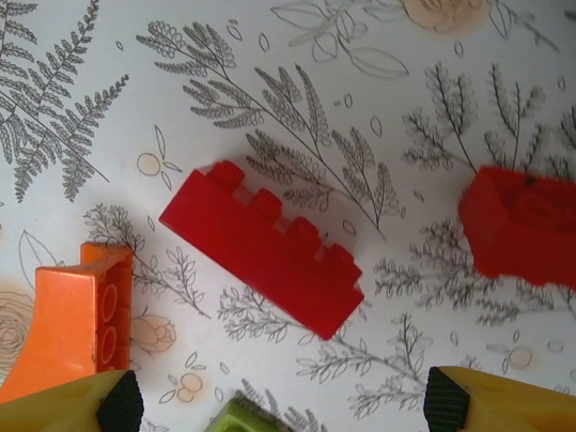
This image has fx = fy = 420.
Input: How wide is the red brick at (265, 246) from the gripper's point of view, in cm? If something is missing from the image, reply "missing".
Output: Roughly 2.3 cm.
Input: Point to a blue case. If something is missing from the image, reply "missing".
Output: missing
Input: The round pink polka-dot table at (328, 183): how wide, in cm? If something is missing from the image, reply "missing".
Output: missing
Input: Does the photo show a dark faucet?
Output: No.
